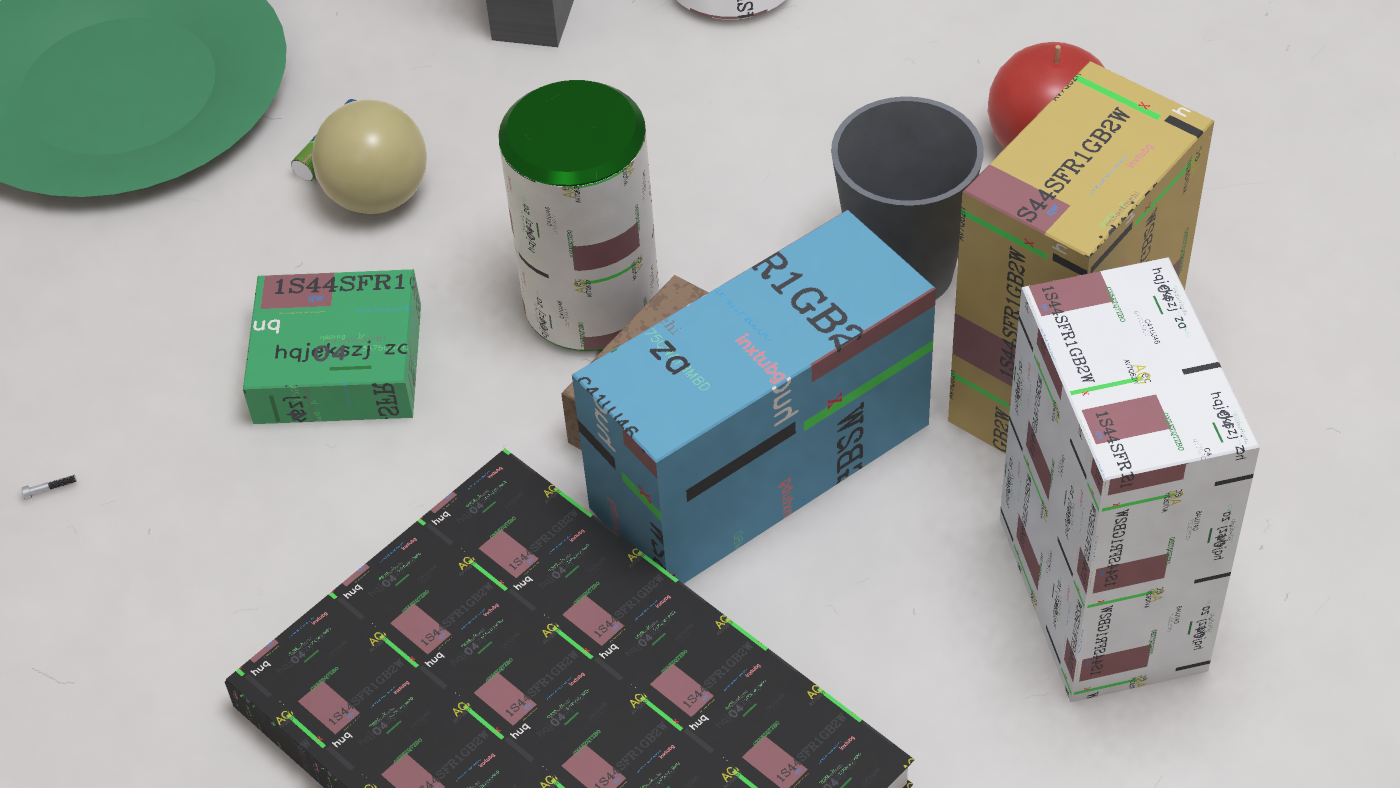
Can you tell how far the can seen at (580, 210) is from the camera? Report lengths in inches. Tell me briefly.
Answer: Estimated at 41.9 inches.
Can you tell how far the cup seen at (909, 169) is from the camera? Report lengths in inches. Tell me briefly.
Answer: Estimated at 45.3 inches.
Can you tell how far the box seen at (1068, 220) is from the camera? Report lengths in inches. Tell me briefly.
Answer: Estimated at 38.4 inches.
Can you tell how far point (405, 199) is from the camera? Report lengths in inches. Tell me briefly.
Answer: Estimated at 46.8 inches.
